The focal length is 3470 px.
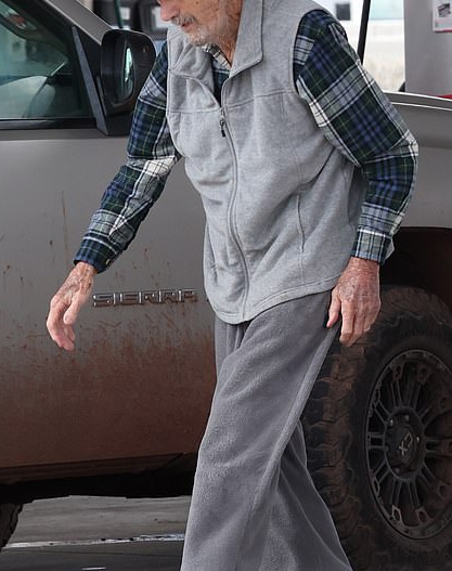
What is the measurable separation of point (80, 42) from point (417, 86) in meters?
7.18

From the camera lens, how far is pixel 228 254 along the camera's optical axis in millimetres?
7364

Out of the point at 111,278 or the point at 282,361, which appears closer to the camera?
the point at 282,361

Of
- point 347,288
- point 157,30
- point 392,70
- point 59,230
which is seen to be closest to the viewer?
point 347,288

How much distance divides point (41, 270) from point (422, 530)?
1.65 meters

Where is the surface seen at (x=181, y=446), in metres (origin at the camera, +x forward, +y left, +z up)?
(9.51, 0.12, -0.44)

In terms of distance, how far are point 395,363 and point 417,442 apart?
0.28m

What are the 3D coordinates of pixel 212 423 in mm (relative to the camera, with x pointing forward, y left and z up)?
(7255, 27, -288)

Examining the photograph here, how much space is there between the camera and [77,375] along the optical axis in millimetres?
9104

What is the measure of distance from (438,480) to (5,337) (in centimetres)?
179

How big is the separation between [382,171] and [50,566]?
4.96 metres

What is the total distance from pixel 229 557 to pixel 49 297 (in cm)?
194

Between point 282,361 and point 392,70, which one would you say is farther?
point 392,70

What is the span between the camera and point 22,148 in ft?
29.5

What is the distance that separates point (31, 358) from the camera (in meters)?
8.95

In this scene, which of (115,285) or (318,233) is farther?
(115,285)

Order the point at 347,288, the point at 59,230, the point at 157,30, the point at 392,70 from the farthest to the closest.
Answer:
the point at 392,70
the point at 157,30
the point at 59,230
the point at 347,288

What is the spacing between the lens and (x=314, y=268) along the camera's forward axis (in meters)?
7.22

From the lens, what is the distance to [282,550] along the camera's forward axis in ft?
24.3

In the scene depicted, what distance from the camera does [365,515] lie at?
9.59 m

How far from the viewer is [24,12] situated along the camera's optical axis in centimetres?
927

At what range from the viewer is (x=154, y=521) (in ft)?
46.2

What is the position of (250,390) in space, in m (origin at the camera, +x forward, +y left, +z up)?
(7.19, -0.05, -0.22)
